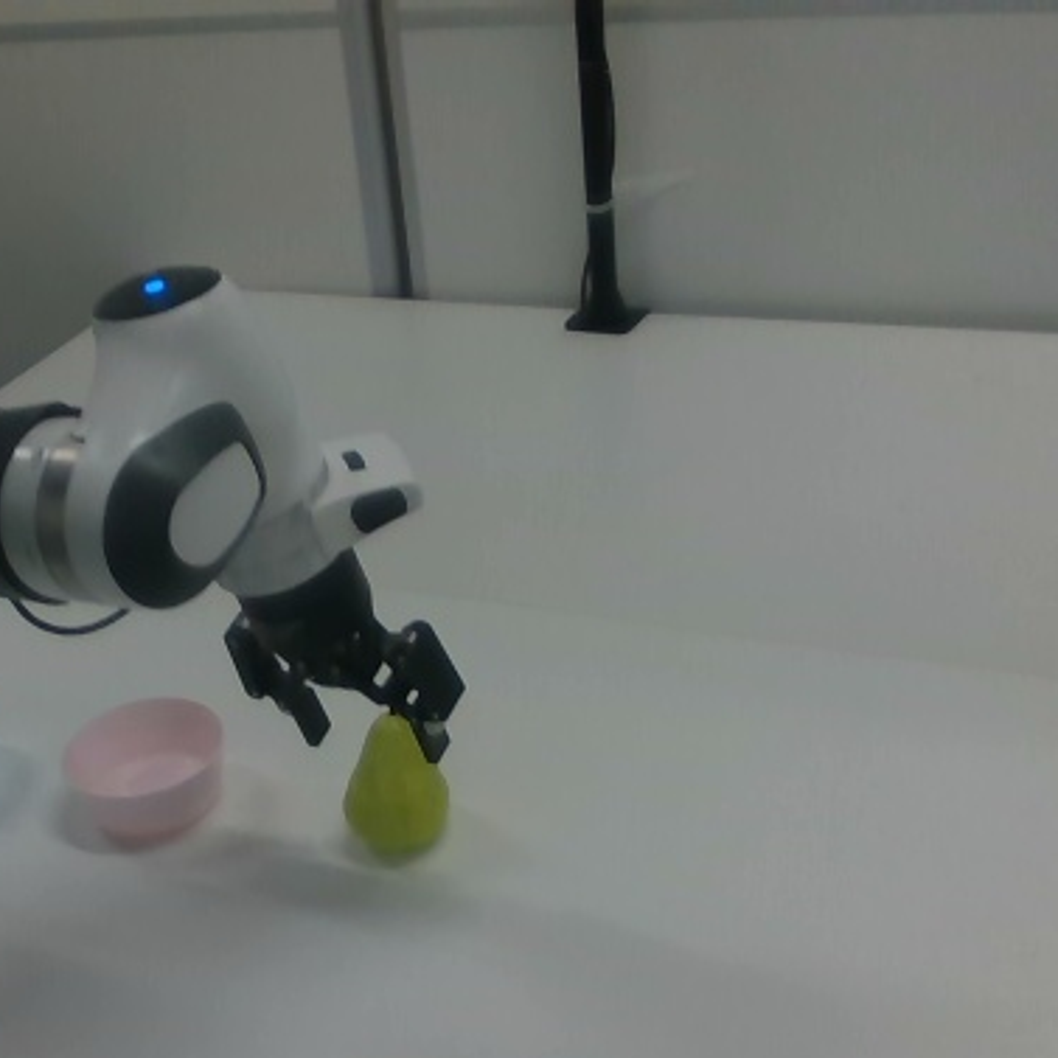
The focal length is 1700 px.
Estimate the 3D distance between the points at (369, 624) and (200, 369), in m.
0.209
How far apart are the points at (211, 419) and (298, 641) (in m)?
0.173
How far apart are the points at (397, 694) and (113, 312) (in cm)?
29.4
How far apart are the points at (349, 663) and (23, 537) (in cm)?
24.0
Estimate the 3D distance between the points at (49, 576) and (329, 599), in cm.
18.0
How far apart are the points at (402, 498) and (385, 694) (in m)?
0.130
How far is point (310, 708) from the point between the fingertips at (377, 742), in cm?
4.9
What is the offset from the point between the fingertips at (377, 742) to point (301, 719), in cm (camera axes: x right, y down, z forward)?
-4.9, -1.4, 0.2
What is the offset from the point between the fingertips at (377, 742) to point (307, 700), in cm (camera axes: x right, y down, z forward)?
-4.5, -2.7, 0.6
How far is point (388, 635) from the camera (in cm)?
100.7
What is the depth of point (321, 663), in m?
1.036
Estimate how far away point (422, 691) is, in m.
1.008
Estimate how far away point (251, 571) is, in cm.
94.6
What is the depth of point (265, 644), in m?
1.004
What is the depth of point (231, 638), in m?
1.060
